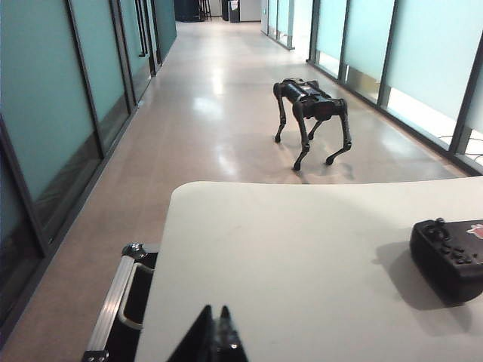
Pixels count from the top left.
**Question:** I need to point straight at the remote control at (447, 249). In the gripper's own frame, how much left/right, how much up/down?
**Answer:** right 22.9 cm, down 17.3 cm

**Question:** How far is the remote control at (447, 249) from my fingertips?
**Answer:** approximately 37.2 cm

